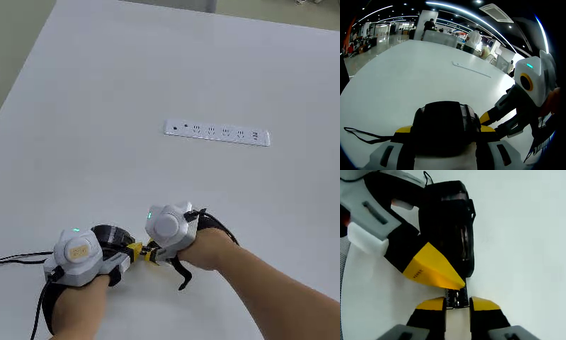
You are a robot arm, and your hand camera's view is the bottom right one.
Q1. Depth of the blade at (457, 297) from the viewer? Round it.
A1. 4 inches.

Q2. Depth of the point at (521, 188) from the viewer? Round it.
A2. 8 inches.

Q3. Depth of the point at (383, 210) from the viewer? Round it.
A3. 3 inches.

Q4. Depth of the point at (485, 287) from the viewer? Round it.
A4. 5 inches.

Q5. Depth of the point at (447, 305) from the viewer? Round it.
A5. 4 inches.

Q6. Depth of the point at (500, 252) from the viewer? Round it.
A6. 6 inches.

